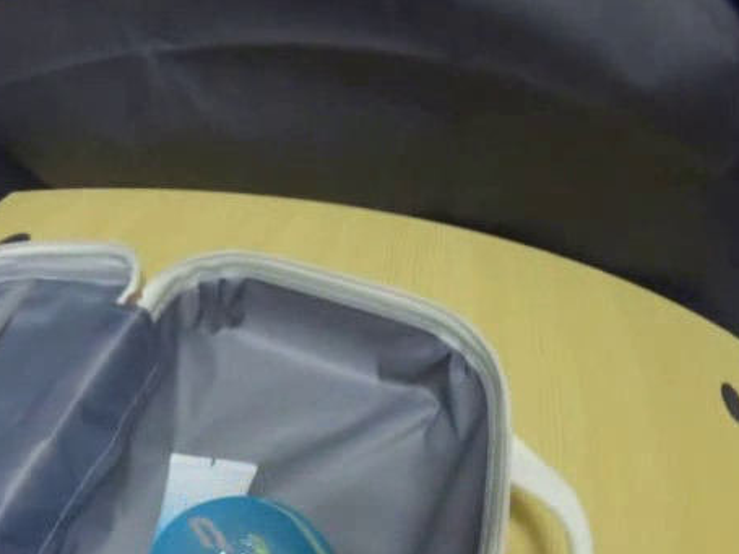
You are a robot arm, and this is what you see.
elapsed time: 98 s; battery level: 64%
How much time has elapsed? 98 s
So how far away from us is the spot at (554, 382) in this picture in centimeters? 38 centimetres
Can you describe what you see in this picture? An open case with a grey lining sits on a light wooden table, with a round blue object and a white and light blue item inside it, in front of a dark backdrop.
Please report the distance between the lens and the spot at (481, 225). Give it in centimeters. 65 centimetres
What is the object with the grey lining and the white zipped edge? It is an open case, like a small suitcase or toiletry bag.
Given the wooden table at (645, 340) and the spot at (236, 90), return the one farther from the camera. the spot at (236, 90)
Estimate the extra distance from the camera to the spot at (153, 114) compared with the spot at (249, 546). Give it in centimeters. 54 centimetres
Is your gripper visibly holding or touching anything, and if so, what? Nothing that can be seen; no gripper is clearly in view.
